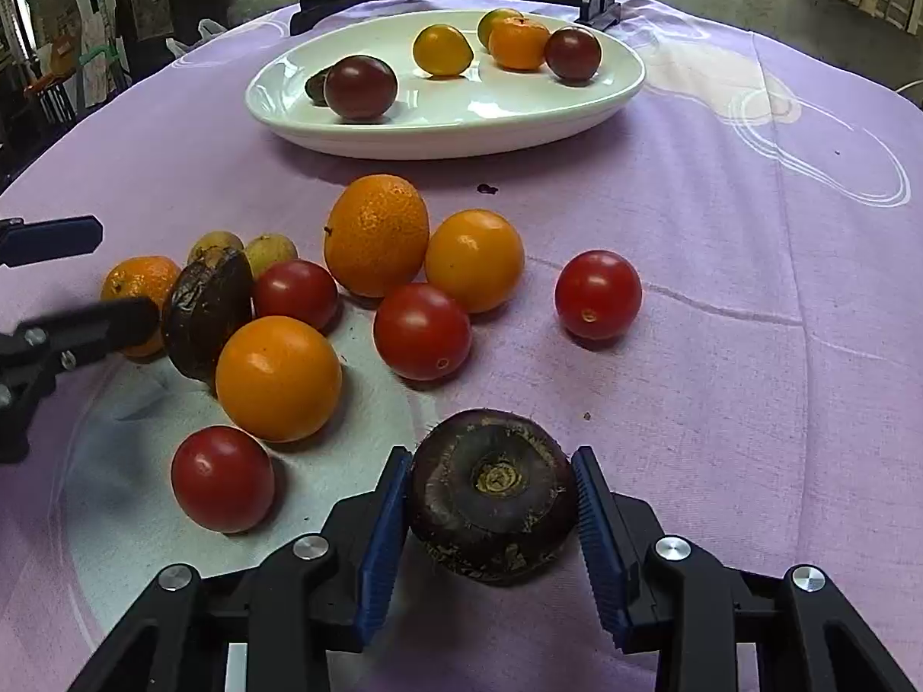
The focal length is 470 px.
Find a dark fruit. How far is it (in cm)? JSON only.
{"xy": [493, 511], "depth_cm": 9.8}
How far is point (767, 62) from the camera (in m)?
0.333
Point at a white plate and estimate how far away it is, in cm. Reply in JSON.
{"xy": [413, 133], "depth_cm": 18.0}
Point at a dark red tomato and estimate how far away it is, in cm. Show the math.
Position in the image: (421, 329)
Opposite edges: (385, 299), (458, 367)
Apparent span = sqrt((458 - 385)^2 + (367 - 299)^2) = 100 px
Actual span: about 3.0 cm
Depth = focal length * actual span / apparent span = 470 * 3.0 / 100 = 14.1 cm
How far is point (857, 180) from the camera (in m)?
0.224
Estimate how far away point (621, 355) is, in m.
0.156
